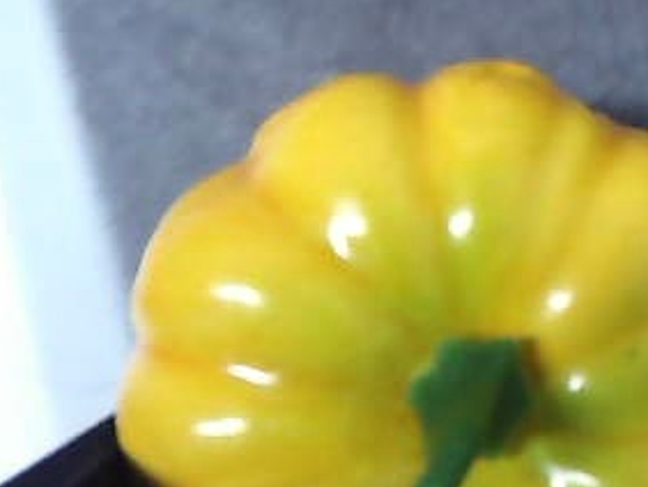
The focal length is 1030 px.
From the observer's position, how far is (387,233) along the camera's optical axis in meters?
0.10

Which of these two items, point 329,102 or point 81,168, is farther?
point 81,168

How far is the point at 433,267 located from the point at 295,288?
0.044 feet

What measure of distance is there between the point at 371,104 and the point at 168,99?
0.08m

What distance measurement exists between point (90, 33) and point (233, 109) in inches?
1.10

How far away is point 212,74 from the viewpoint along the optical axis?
0.17 meters

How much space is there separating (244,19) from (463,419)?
98 millimetres

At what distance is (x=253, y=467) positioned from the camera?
0.10 meters

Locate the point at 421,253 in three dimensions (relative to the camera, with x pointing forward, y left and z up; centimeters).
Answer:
(10.1, -0.9, -0.1)

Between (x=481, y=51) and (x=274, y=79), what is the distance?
0.04 m

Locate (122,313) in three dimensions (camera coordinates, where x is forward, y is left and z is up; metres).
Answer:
(0.180, 0.033, -0.012)

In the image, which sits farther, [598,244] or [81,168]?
[81,168]

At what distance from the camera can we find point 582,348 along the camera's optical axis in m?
0.10

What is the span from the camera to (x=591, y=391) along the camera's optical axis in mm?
100

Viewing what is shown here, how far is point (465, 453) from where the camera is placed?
0.09 metres

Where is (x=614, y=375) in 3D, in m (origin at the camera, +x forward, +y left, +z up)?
(0.100, -0.029, -0.013)

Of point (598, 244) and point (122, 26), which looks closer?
point (598, 244)

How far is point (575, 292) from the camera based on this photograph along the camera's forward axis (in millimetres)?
100

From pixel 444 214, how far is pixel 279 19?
0.264 ft

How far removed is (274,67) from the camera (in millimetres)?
172

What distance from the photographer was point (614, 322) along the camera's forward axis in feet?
0.33
